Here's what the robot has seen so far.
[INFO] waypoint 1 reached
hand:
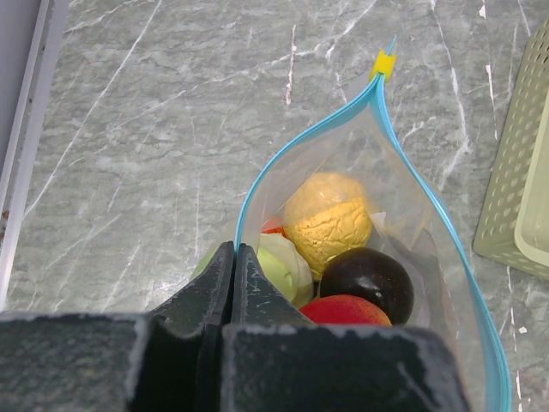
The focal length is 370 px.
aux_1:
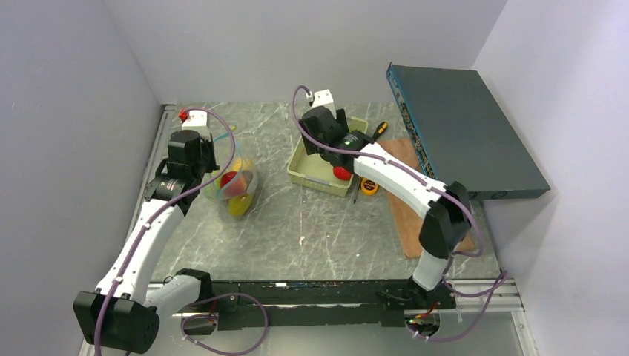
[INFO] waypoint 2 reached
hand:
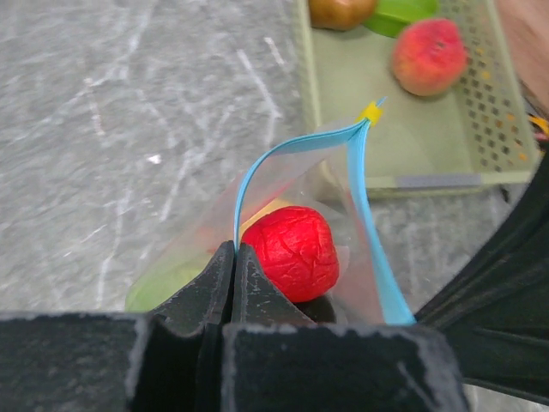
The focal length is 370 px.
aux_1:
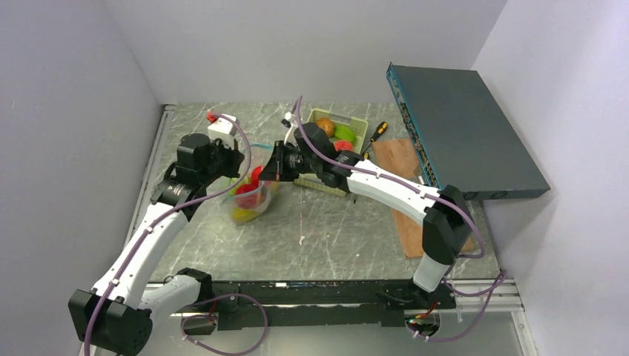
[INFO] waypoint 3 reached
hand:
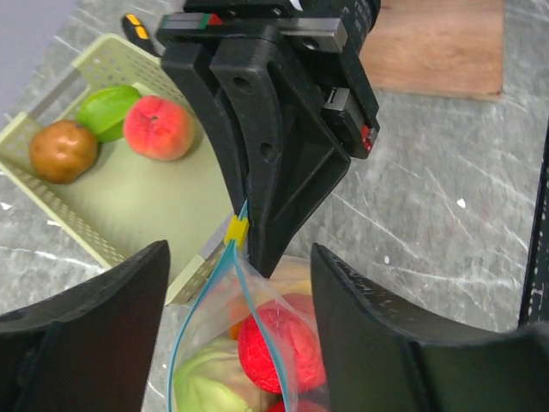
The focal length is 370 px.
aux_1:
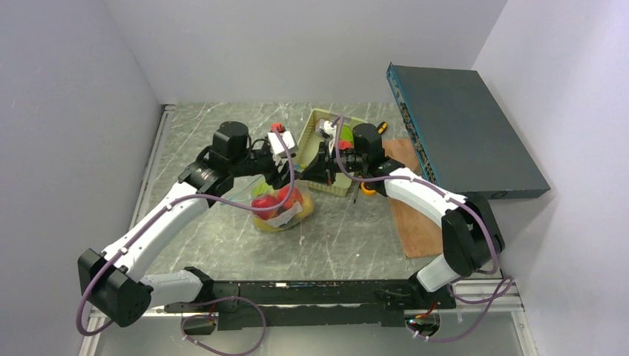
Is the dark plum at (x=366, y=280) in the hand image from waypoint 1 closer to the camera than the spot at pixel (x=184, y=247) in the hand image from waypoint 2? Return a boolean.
true

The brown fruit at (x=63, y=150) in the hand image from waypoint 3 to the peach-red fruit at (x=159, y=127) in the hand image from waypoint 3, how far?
0.12 m

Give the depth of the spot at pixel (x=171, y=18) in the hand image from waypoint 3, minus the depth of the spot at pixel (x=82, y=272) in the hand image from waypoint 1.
-0.22 m

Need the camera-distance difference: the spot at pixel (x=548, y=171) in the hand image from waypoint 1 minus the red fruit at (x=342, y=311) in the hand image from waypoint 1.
0.19 m

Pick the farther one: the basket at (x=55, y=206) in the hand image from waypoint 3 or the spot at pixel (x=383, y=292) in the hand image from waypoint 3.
the basket at (x=55, y=206) in the hand image from waypoint 3

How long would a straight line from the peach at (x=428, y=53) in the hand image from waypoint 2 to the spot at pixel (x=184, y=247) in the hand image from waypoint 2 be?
0.33 m

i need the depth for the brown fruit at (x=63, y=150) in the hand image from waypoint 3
0.42 m

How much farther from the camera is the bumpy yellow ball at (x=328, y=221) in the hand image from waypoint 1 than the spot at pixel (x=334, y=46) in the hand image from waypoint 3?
0.16 m

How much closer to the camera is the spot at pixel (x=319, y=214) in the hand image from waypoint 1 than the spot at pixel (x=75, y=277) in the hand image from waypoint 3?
0.14 m

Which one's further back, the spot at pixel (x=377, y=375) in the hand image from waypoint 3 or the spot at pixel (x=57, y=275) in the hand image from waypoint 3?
the spot at pixel (x=57, y=275) in the hand image from waypoint 3

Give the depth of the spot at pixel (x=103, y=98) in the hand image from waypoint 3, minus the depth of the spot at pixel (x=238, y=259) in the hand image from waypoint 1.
0.33 m

